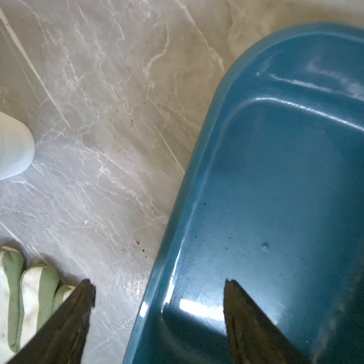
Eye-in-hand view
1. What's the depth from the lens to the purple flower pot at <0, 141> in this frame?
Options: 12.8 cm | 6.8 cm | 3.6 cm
12.8 cm
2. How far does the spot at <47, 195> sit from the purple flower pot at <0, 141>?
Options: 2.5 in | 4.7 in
2.5 in
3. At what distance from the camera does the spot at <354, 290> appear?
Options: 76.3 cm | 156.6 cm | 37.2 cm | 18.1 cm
18.1 cm
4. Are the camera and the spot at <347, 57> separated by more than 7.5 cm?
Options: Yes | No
Yes
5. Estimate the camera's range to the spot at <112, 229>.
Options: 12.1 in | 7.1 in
7.1 in
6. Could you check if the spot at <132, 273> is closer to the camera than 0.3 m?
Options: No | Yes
Yes
